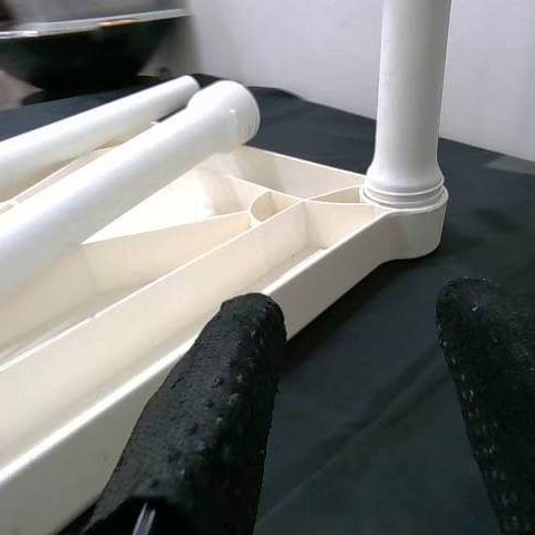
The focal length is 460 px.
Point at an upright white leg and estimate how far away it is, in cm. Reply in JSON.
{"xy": [411, 100], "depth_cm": 27.3}
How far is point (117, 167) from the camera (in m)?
0.27
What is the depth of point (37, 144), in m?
0.36
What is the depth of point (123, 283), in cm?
29.1
